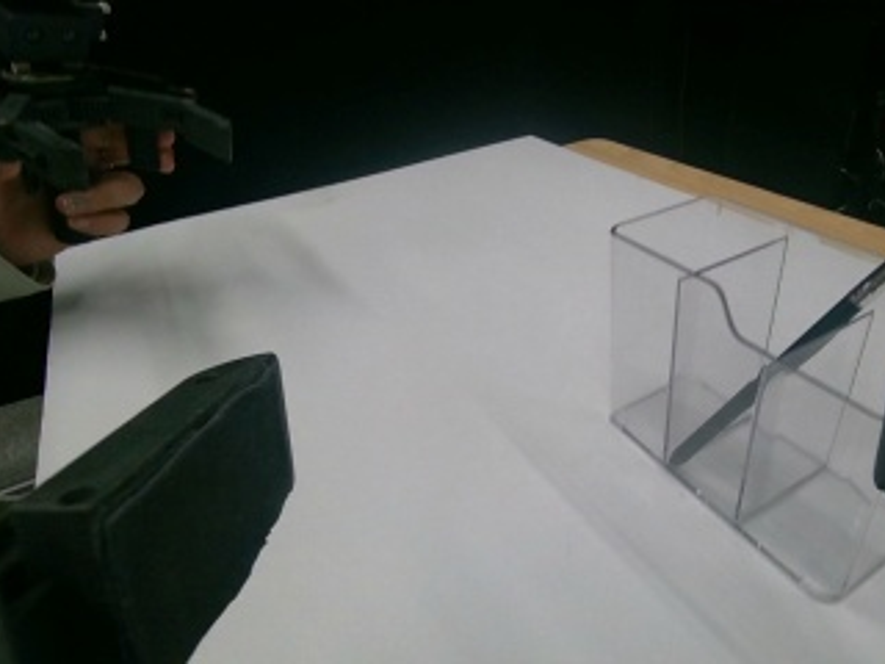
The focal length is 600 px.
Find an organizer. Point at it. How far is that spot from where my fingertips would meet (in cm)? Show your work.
Where the fingertips would meet: pixel (574, 366), depth ~ 11.2 cm
Organizer: pixel (750, 280), depth ~ 24.1 cm
Ahead = object depth - fingertip depth = 24.1 - 11.2 = 12.9 cm
Right of the fingertips ~ 8.1 cm
Down from the fingertips ~ -2.7 cm
Total distance = sqrt(ahead**2 + right**2 + down**2) = sqrt(12.9**2 + 8.1**2 + (-2.7)**2) = 15.5 cm
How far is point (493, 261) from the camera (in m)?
0.456
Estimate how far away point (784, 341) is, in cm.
26.1
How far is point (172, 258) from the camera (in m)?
0.489
